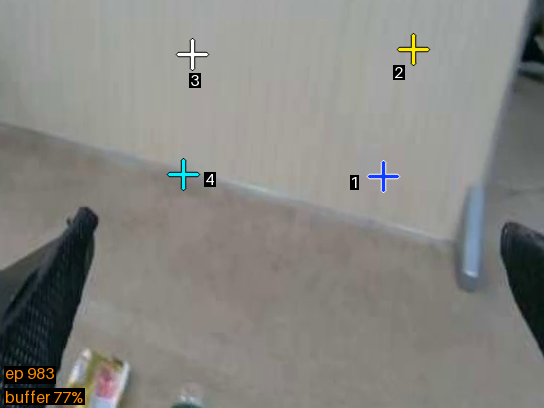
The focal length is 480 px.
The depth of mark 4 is 45 inches.
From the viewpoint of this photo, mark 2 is 38 inches away.
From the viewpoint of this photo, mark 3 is 41 inches away.
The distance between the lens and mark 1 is 42 inches.
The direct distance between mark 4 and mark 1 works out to 18 inches.
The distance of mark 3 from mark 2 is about 18 inches.
